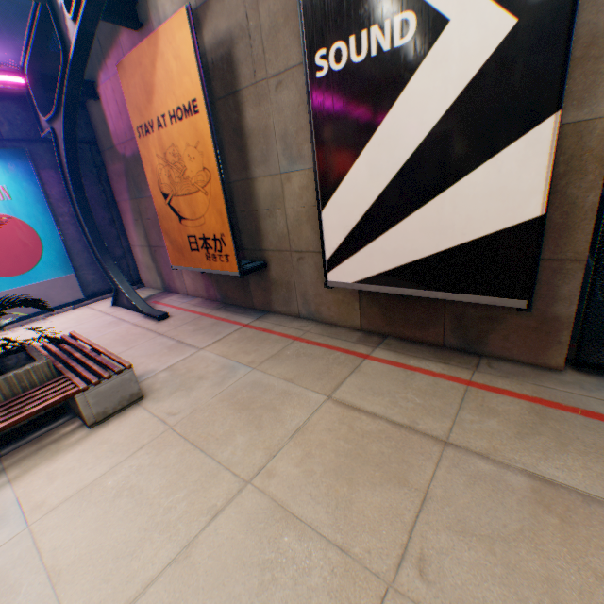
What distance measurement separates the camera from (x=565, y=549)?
222 cm

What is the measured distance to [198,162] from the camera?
18.9 ft

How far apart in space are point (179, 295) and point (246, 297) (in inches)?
121

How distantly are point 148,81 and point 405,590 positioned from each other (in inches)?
321

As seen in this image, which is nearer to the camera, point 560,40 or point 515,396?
point 560,40

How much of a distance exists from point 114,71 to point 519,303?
1037 cm

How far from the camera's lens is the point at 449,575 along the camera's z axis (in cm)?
217

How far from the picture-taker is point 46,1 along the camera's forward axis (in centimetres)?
544

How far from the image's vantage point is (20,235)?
8.35 meters

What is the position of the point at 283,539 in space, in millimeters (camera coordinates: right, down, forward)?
(-154, 1982, 2521)

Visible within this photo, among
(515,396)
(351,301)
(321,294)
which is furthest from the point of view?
(321,294)

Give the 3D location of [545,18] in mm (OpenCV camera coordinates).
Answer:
(2023, -2351, 2504)

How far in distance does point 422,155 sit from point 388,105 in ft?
2.28

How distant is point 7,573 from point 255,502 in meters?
2.09

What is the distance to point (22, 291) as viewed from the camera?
28.0 feet

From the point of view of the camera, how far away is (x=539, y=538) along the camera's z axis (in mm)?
2309

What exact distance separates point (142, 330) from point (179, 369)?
257 cm

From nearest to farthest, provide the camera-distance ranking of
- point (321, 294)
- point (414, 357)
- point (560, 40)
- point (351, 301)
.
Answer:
point (560, 40) < point (414, 357) < point (351, 301) < point (321, 294)

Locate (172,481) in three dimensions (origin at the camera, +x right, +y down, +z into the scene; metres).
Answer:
(-1.36, 1.89, 3.18)

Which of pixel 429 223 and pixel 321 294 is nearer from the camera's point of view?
pixel 429 223

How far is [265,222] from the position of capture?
6406 millimetres

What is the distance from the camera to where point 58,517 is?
116 inches
